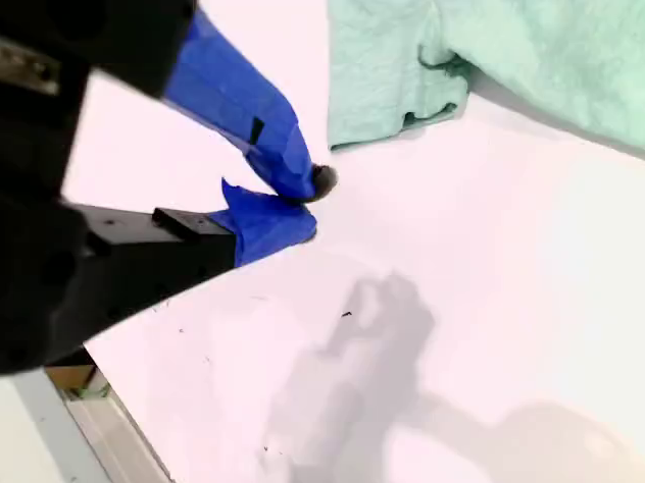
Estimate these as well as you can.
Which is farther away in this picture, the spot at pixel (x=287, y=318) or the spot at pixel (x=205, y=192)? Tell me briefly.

The spot at pixel (x=205, y=192) lies farther out.

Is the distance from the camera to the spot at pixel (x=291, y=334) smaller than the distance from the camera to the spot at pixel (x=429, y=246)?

no

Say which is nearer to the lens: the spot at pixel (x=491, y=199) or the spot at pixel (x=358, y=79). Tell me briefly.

The spot at pixel (x=491, y=199) is the nearer one.

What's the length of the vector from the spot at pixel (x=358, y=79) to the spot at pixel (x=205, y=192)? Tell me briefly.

approx 13.6 centimeters

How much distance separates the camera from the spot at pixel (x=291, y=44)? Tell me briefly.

It's 28.5 centimeters away.

